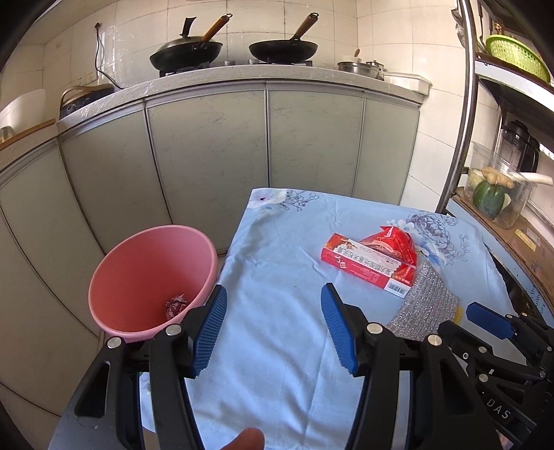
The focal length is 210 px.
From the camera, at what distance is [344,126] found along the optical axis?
727 mm

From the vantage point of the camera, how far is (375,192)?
3.226 feet

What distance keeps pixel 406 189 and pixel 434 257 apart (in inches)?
35.25

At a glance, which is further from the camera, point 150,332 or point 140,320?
point 140,320

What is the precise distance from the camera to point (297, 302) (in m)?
0.249

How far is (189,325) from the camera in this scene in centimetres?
7.9

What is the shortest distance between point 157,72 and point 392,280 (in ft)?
4.559

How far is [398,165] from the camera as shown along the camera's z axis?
916 mm

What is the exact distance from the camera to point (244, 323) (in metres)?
0.225

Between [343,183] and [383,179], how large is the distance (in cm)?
25.0

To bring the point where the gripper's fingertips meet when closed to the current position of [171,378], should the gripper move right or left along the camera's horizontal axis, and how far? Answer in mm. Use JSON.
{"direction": "left", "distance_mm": 32}

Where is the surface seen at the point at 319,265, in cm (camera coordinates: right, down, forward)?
(6.2, 4.4, 29.6)

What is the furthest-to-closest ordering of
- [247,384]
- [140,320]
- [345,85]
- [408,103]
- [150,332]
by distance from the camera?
[408,103], [345,85], [140,320], [150,332], [247,384]

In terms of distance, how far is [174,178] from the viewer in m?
0.669

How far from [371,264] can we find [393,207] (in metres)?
0.195

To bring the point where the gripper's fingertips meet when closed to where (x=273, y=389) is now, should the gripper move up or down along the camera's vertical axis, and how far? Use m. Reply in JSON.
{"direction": "down", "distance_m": 0.113}

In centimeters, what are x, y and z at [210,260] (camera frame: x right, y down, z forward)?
(-10.5, 4.1, 32.9)

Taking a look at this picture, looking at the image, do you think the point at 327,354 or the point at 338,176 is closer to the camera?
the point at 327,354

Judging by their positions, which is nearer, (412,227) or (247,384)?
(247,384)

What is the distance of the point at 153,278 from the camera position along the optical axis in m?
0.381

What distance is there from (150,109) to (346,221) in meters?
0.654

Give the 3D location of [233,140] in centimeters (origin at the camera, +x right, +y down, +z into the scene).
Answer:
(-14.1, -31.7, 65.6)

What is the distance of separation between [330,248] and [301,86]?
1.988ft

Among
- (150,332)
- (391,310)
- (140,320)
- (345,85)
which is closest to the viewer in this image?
(150,332)

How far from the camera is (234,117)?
0.609m

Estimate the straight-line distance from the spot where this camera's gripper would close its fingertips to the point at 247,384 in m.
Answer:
0.119

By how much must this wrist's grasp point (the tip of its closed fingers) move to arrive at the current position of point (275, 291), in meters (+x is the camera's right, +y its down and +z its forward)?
(0.000, 0.037, 0.131)
